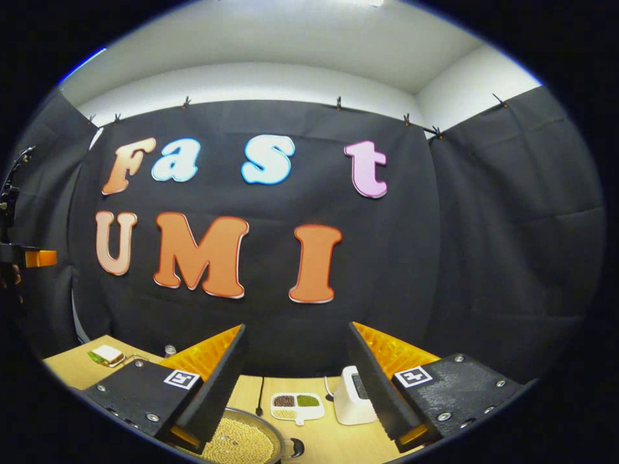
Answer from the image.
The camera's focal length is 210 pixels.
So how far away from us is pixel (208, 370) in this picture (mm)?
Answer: Roughly 70 mm
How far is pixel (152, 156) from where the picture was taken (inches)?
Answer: Roughly 22.1 in
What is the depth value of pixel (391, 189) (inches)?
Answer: Roughly 27.1 in
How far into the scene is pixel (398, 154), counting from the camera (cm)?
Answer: Roughly 71.2 cm
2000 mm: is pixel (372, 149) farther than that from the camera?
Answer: No
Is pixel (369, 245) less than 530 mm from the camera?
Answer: No
